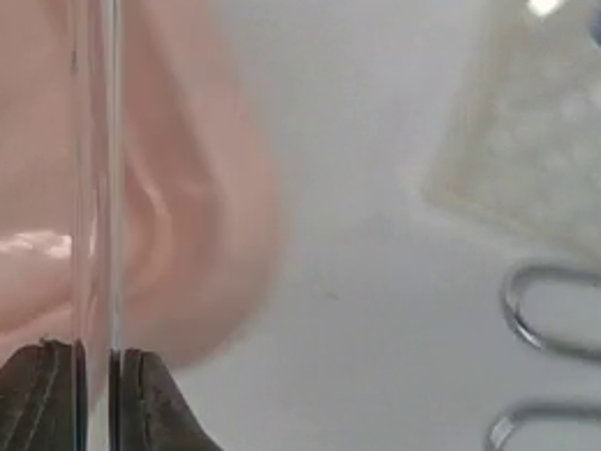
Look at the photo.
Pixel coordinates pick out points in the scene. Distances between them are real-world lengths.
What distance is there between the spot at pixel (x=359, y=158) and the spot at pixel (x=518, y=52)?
0.066 m.
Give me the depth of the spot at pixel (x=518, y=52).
0.362 m.
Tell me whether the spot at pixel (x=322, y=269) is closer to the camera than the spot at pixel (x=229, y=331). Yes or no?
No.
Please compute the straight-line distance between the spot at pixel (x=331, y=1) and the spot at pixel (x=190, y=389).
0.141 m.
